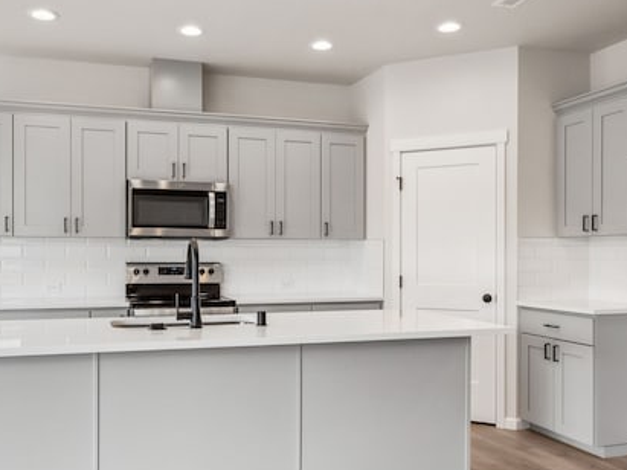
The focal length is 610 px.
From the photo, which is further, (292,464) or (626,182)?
(626,182)

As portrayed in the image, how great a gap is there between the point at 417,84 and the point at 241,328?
2804 mm

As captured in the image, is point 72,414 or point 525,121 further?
point 525,121

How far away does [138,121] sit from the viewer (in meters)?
4.54

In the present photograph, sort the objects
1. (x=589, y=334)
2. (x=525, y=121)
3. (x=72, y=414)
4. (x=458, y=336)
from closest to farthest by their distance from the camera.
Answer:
(x=72, y=414) → (x=458, y=336) → (x=589, y=334) → (x=525, y=121)

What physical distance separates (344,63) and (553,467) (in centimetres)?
322

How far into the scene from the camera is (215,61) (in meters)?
4.74

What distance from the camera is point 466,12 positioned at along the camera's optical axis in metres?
3.87

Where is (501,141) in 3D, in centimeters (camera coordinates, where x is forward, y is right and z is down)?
(447, 134, -67)

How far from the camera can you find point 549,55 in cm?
458

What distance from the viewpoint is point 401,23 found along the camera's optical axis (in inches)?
159

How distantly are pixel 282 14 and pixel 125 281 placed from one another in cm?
235

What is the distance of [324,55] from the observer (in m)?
4.67

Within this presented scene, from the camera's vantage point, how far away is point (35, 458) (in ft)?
7.57

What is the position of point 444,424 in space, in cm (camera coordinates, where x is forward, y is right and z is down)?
(295, 63, 92)

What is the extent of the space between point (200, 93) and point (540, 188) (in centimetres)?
264

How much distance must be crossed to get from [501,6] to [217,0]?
171cm

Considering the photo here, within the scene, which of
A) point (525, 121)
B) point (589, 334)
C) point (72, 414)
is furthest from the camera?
point (525, 121)

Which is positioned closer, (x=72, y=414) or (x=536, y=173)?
(x=72, y=414)

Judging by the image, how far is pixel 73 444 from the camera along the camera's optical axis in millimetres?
2356

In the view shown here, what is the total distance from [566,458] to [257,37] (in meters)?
3.39

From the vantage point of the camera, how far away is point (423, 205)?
4.72 m

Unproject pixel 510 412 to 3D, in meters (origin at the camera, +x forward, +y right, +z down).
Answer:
(4.38, 1.40, 1.27)
